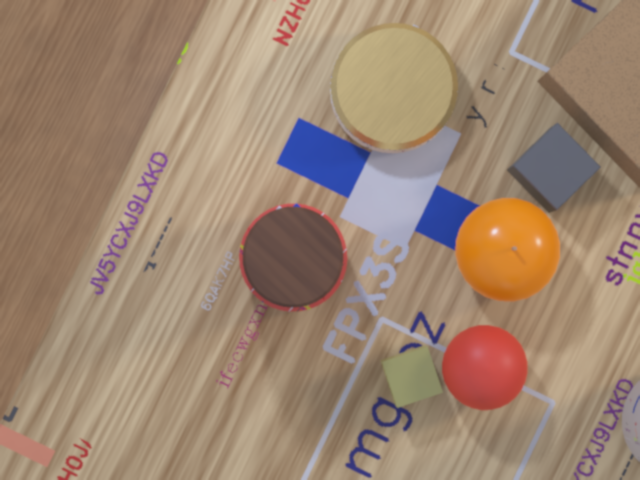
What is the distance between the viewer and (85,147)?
213.5cm

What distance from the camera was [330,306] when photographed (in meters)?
1.18

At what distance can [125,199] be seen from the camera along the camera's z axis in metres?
1.18

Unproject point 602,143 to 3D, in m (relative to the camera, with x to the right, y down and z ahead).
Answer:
(0.190, -0.065, 1.169)

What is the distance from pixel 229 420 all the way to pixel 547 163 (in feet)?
0.90

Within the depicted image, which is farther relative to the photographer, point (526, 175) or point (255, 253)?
point (526, 175)

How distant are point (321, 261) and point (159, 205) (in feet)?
0.53

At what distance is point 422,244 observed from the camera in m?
1.18

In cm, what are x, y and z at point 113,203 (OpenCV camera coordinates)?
(-14.1, -2.5, 118.3)

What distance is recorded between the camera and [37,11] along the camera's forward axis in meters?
2.14

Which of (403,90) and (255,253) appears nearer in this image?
(255,253)

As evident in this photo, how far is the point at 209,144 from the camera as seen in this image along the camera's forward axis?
1.19 m

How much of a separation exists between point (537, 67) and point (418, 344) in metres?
0.21

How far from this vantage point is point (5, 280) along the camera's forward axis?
2.13 meters

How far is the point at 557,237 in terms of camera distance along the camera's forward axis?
114.2cm

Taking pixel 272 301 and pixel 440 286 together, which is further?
pixel 440 286

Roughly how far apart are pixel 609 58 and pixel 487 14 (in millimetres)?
98

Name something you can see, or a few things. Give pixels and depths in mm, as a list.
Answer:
- jar (293, 257): 1073 mm
- ball (484, 367): 1125 mm
